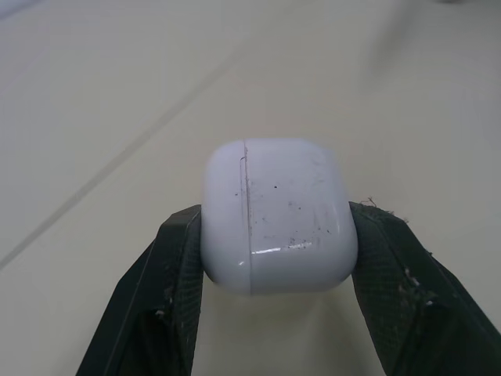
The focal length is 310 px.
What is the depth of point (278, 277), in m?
0.08
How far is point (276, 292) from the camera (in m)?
0.08
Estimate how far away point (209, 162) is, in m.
0.10
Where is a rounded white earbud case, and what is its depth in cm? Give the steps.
Pixel: (279, 234)
Edge pixels: (202, 216), (351, 216)
Apparent size = 351 - 202 = 149 px
Real size ~ 4.1 cm
Depth = focal length * real size / apparent size = 310 * 4.1 / 149 = 8.5 cm
